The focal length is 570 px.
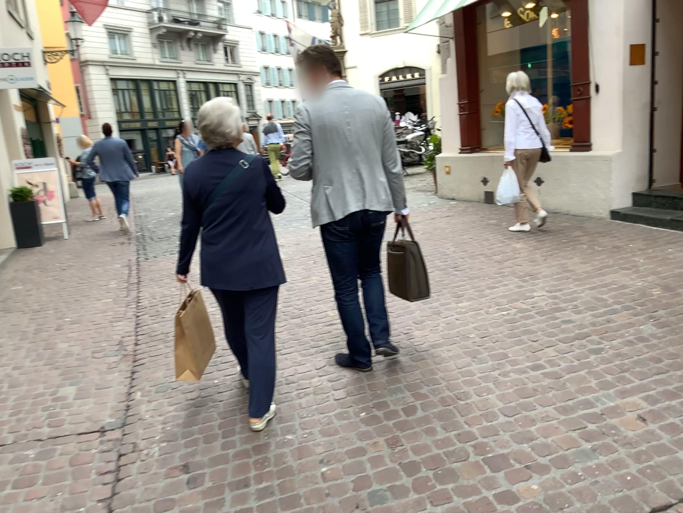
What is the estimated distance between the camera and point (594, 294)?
12.8 ft

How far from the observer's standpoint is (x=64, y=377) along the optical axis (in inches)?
147

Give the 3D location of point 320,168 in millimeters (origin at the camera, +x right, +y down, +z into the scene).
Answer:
(-79, -452, 2902)

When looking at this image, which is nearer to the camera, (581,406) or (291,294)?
(581,406)

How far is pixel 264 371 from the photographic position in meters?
2.90

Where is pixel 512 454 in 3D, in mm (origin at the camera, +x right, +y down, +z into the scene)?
(727, 811, 2332)

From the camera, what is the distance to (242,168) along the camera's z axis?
8.65 feet

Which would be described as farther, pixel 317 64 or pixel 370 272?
pixel 370 272

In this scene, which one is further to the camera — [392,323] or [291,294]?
[291,294]

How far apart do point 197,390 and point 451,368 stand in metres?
1.48

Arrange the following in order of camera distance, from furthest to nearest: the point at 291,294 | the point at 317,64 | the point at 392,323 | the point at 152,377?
the point at 291,294 > the point at 392,323 > the point at 152,377 > the point at 317,64

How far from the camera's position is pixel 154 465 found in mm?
2641

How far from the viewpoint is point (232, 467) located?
254 centimetres

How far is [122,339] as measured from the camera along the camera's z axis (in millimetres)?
4324

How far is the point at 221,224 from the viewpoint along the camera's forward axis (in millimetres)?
2666

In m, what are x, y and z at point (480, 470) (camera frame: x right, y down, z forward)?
(0.58, 0.85, 2.26)

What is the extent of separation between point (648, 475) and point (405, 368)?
1367 millimetres

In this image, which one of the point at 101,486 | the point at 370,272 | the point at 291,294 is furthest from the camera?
the point at 291,294

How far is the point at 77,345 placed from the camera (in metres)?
4.28

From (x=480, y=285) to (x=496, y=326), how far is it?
0.82 m

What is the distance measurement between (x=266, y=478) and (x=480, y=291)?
242 cm

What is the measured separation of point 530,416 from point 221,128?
75.8 inches

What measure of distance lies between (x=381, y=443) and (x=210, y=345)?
1.11 metres
